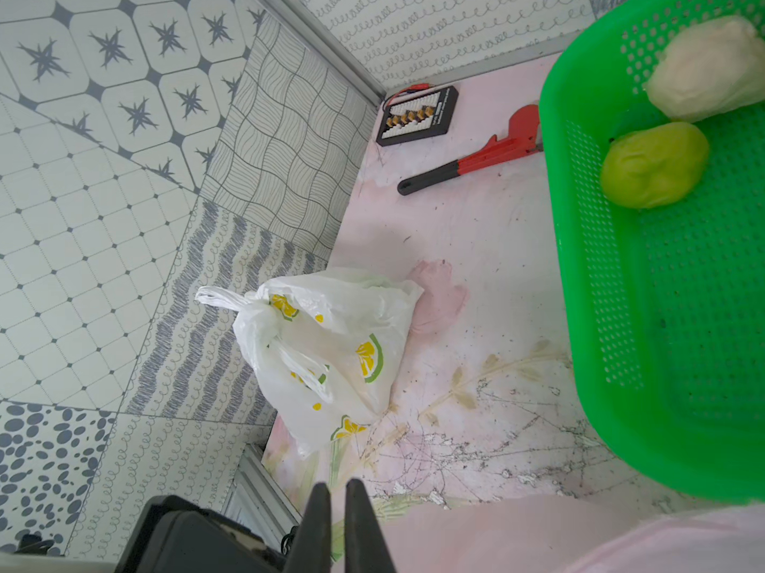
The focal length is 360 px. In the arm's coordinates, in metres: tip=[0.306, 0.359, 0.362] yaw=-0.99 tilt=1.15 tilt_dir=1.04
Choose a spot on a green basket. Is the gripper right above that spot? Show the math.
Green basket: pixel (707, 287)
Where the gripper would land: (620, 505)
Error right in the image ≈ 0.110 m
Error up in the image ≈ 0.151 m
Image right, in the arm's axes = (cos(yaw), sin(yaw)) = (cos(-0.99), sin(-0.99)) = (0.549, -0.836)
Image up, in the arm's axes = (-sin(yaw), cos(yaw)) = (0.836, 0.549)
Move = error right × image right + error up × image up = 0.110 × (0.549, -0.836) + 0.151 × (0.836, 0.549) = (0.187, -0.009) m
Target = tip + move = (0.306, 0.359) + (0.187, -0.009) = (0.493, 0.350) m
Distance to move = √(0.187² + (-0.009)²) = 0.187 m
Lined up (within 0.02 m)? 0.187 ≥ 0.02, so no
